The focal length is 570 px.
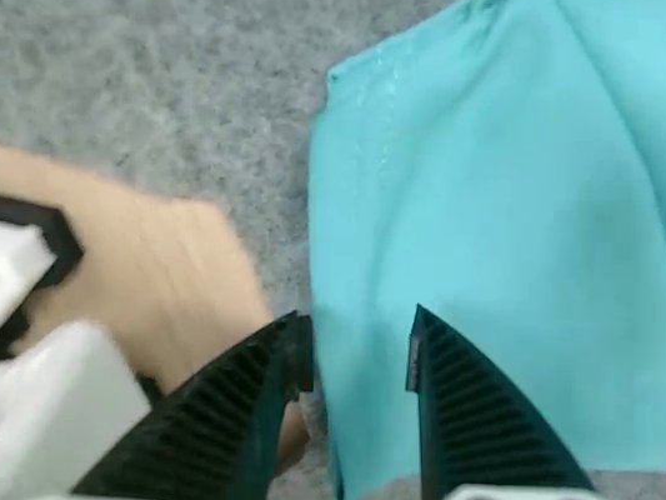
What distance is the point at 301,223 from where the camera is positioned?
13.7 centimetres

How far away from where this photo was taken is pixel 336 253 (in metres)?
0.133

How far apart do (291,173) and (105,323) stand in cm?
6.8

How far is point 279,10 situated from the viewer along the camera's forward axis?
0.117 meters

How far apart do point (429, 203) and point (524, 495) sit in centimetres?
6.9

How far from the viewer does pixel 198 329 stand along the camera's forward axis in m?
0.154

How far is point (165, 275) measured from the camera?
0.147 meters

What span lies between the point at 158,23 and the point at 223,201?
4.0 centimetres

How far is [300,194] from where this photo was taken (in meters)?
0.134

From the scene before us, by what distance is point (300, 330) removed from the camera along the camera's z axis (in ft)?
0.408

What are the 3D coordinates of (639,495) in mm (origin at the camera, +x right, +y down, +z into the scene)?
(97, 78, 177)

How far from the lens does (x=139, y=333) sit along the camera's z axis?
6.12 inches

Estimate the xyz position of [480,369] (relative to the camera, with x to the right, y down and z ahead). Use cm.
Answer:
(2.8, 2.3, 10.7)

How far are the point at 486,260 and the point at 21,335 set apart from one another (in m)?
0.124

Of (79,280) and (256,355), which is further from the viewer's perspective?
(79,280)

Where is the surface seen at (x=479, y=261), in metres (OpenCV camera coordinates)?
(0.035, 0.003, 0.135)

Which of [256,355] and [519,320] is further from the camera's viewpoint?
[519,320]

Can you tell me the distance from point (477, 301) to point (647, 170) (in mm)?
48

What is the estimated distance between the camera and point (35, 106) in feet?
0.413

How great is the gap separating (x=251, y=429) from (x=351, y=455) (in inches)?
2.47
